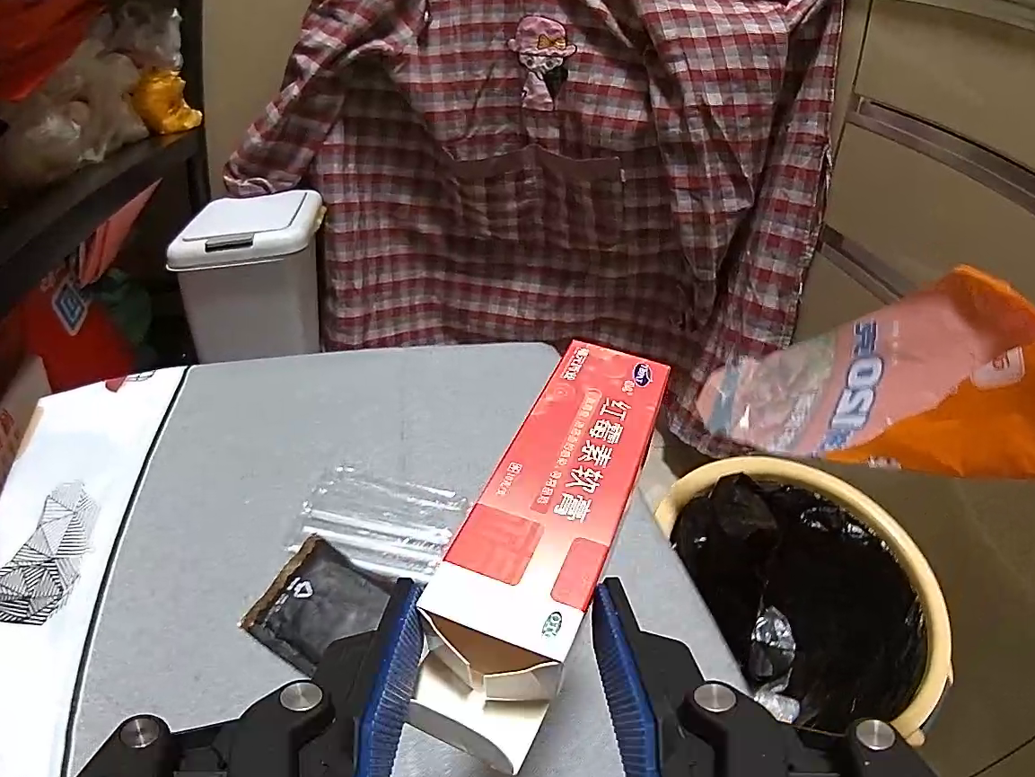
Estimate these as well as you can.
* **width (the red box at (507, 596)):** 3.3 centimeters
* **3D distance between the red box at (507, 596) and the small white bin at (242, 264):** 64.1 centimeters
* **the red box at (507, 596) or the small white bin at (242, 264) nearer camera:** The red box
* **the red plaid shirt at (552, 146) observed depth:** 73.3 centimeters
